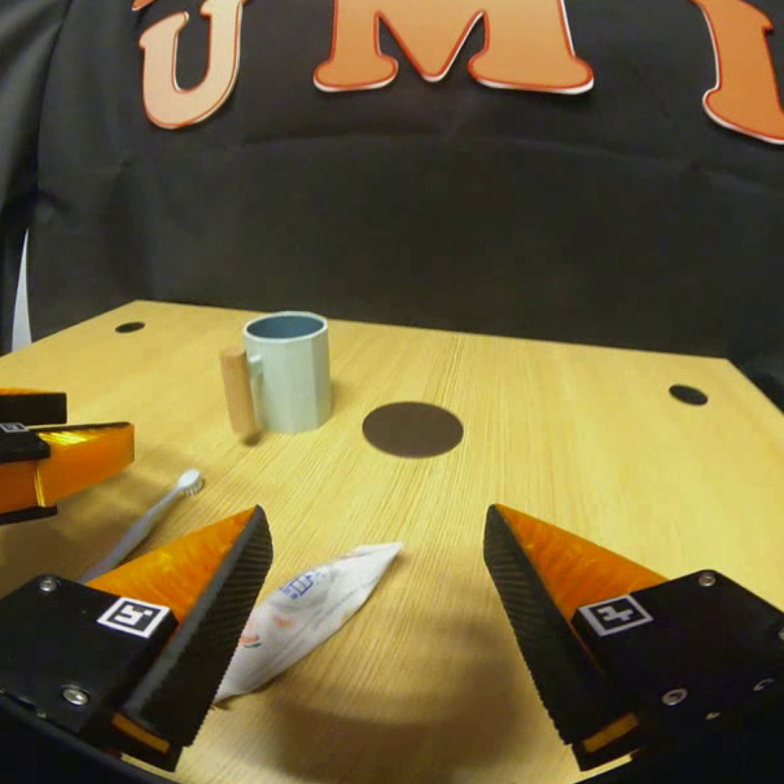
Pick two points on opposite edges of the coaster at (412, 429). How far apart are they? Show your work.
True size ≈ 9.1 cm
Edges: (362, 430), (463, 430)
Apparent size = 463 - 362 = 101 px
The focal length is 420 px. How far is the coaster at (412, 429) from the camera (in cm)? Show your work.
Depth = focal length × true size / apparent size = 420 × 9.1 / 101 = 37.8 cm
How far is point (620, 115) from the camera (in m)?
0.36
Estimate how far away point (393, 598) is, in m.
0.20
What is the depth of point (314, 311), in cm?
66.0
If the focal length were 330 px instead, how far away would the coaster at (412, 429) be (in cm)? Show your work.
Depth = focal length × true size / apparent size = 330 × 9.1 / 101 = 29.7 cm
